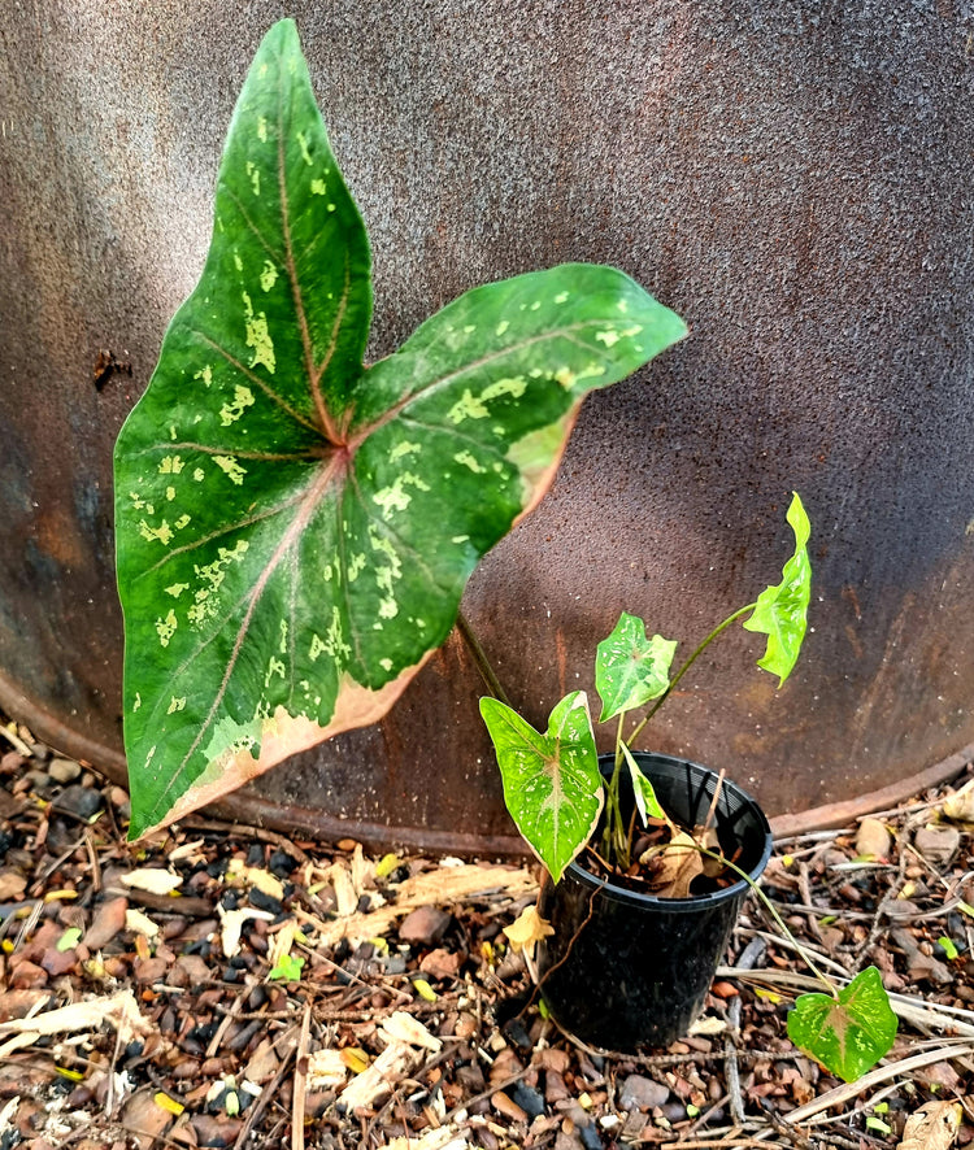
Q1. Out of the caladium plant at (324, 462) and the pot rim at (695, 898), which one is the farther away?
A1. the pot rim

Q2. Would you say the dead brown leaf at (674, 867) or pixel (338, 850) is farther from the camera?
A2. It's pixel (338, 850).

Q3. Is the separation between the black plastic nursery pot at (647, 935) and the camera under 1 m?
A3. Yes

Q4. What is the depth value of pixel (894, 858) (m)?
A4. Depth: 0.935 m.

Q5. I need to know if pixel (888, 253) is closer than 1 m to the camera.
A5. Yes

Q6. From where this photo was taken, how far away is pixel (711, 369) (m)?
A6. Roughly 0.759 m from the viewpoint.

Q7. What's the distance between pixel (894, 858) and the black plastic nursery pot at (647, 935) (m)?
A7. approx 0.290 m

